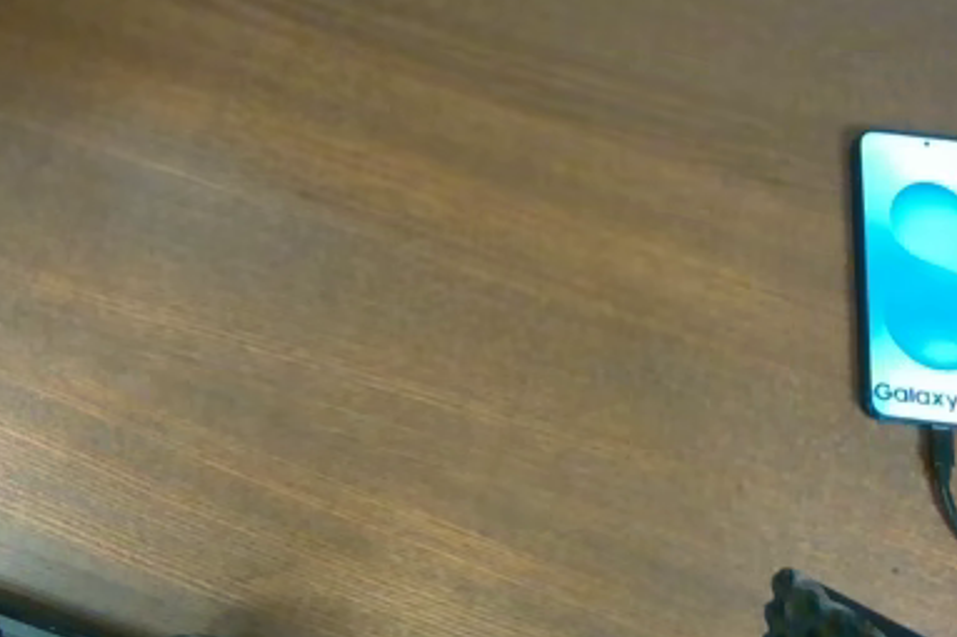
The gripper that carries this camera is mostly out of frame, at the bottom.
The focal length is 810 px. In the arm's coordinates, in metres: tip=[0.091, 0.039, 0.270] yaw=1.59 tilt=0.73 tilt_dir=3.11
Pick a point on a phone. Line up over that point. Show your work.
Phone: pixel (938, 281)
Going straight down, the gripper lands at: (356, 581)
Error right in the image ≈ 0.294 m
Error up in the image ≈ 0.150 m
Image right, in the arm's axes = (cos(yaw), sin(yaw)) = (cos(1.59), sin(1.59)) = (-0.019, 1.000)
Image up, in the arm's axes = (-sin(yaw), cos(yaw)) = (-1.000, -0.019)
Move = error right · image right + error up · image up = 0.294 · (-0.019, 1.000) + 0.150 · (-1.000, -0.019) = (-0.156, 0.291) m
Target = tip + move = (0.091, 0.039) + (-0.156, 0.291) = (-0.065, 0.330) m
Length of the move = √((-0.156)² + 0.291²) = 0.330 m
Lined up before moving (within 0.02 m)? 0.330 ≥ 0.02, so no
